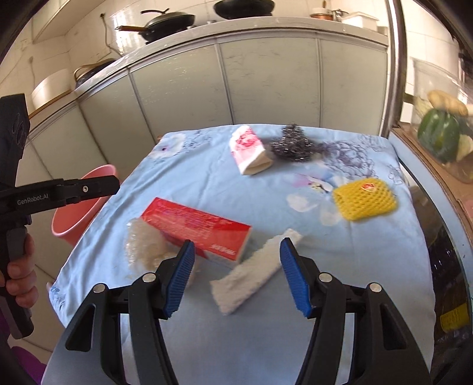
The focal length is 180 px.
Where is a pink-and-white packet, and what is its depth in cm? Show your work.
Position in the image: (248, 151)
Edge pixels: (235, 163), (261, 141)
Span in pixels = √((261 - 235)² + (163 - 141)²) = 34 px
Real span ≈ 5.2 cm
Depth = focal length × real span / span in pixels = 180 × 5.2 / 34 = 27.5 cm
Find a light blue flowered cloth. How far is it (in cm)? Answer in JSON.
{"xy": [207, 192], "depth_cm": 25.3}
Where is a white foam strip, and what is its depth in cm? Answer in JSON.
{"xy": [254, 272], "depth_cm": 15.0}
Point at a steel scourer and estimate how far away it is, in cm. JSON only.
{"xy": [293, 145], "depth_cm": 25.0}
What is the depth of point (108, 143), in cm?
78.9
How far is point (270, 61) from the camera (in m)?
0.55
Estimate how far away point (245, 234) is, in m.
0.17
